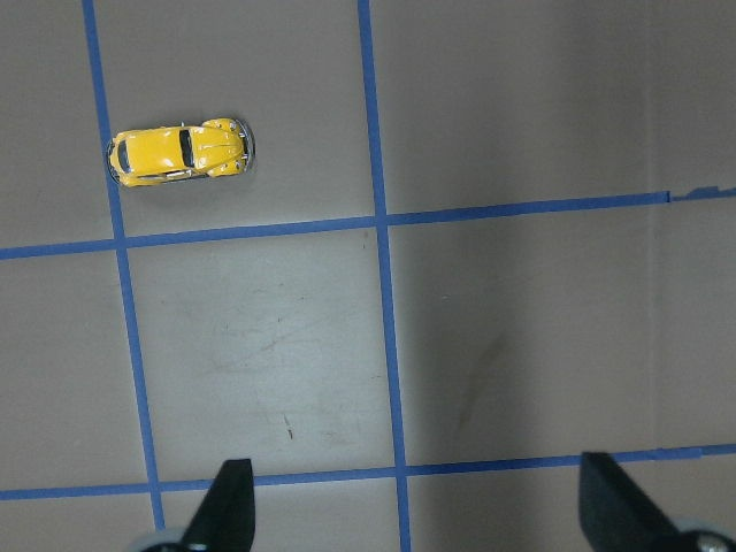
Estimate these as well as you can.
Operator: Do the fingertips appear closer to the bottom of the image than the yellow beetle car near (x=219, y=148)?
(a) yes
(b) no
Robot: (a) yes
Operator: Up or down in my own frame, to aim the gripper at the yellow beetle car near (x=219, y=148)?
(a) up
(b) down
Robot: (a) up
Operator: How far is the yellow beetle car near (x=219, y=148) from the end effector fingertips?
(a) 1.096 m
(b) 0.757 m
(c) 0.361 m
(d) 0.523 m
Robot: (c) 0.361 m
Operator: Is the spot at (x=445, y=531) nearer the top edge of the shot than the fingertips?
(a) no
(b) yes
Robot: (a) no
